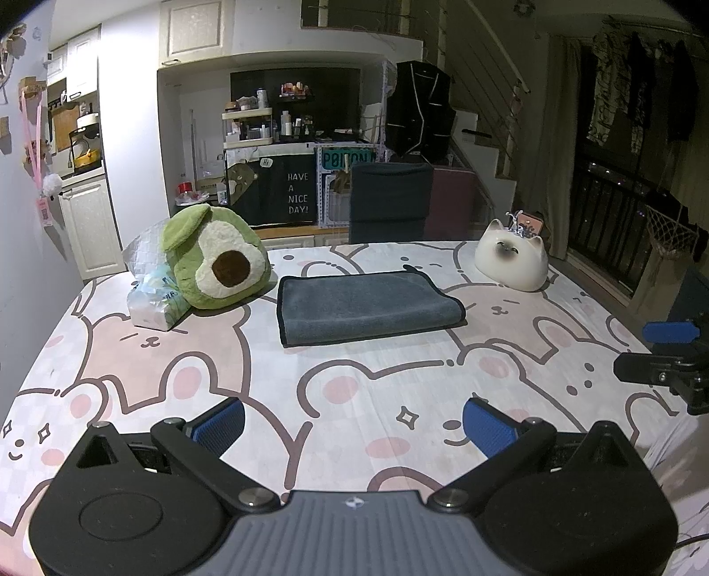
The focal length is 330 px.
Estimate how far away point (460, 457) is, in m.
0.34
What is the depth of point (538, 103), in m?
2.20
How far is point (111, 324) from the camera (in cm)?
50.5
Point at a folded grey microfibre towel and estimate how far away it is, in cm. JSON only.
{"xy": [366, 307], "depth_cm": 55.3}
